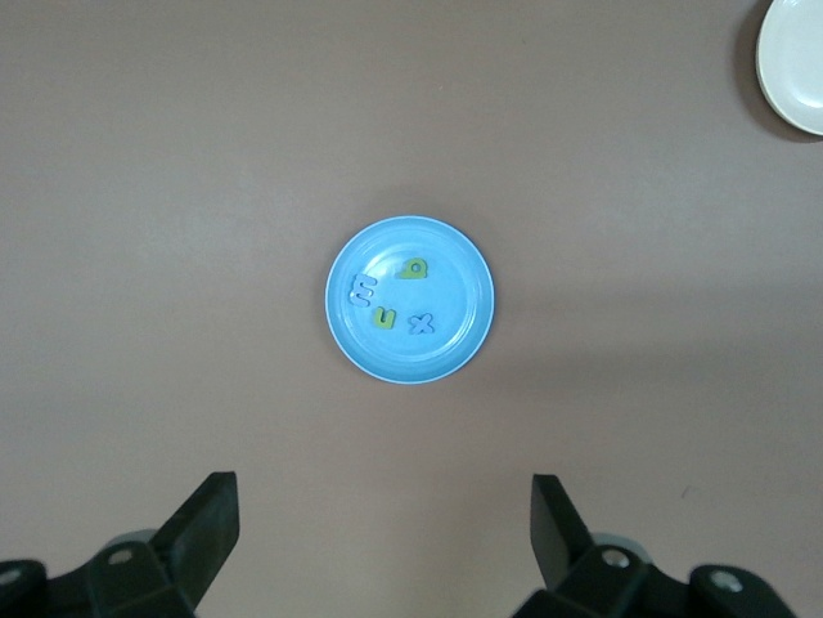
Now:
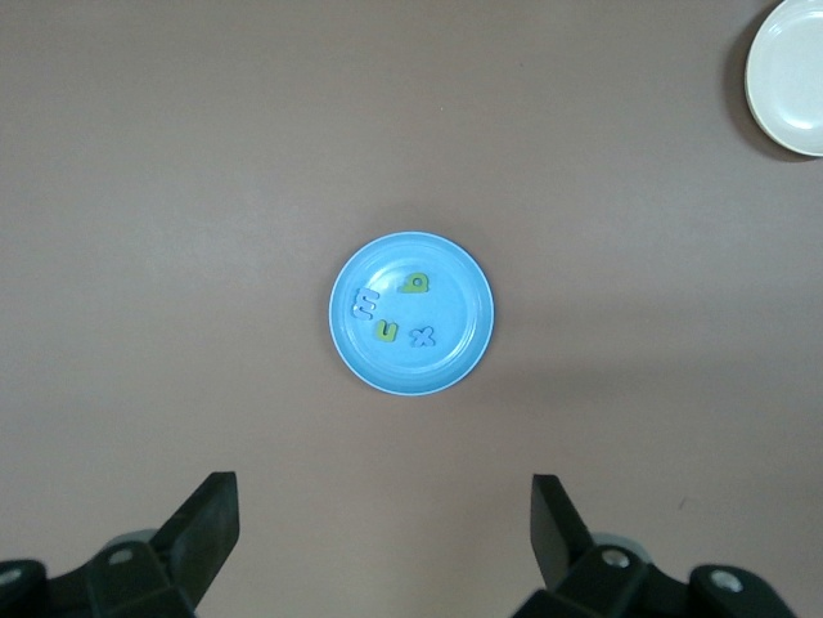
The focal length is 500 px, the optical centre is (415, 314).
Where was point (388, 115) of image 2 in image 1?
[386, 94]
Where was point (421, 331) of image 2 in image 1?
[419, 318]
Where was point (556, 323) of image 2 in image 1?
[558, 310]
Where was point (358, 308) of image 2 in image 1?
[355, 294]
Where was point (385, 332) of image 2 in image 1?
[382, 319]
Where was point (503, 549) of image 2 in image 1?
[503, 538]
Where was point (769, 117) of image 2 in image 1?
[781, 96]
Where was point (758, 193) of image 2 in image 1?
[767, 175]
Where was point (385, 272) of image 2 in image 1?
[382, 257]
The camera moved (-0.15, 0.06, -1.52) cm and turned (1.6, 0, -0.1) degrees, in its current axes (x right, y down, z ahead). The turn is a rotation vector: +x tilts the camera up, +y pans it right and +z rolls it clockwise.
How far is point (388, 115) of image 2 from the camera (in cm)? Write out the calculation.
In image 1: (386, 94)
Lens distortion: small
Without the rotation = (386, 94) rotated by (-1.6, 0, 0.1) degrees = (387, 110)
Shift in y = 110 - 115 = -5 px, too small to triangulate
Depth: about 61.0 cm
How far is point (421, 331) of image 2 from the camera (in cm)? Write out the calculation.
In image 1: (419, 318)
Lens distortion: small
Without the rotation = (419, 318) rotated by (-1.6, 0, 0.1) degrees = (419, 332)
Shift in x = 419 - 421 = -2 px, too small to triangulate
Depth: about 62.6 cm
